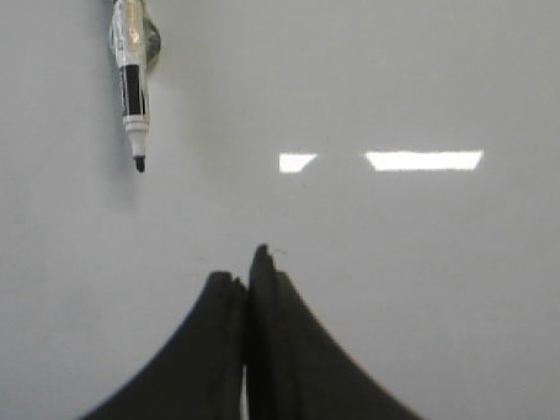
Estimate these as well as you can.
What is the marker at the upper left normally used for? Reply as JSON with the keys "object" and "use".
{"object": "marker", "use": "writing or drawing"}

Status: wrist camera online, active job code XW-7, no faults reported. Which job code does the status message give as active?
XW-7

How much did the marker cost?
Can't tell from the photo

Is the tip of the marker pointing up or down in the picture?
Pointing down

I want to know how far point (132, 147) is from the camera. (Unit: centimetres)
33.0 cm.

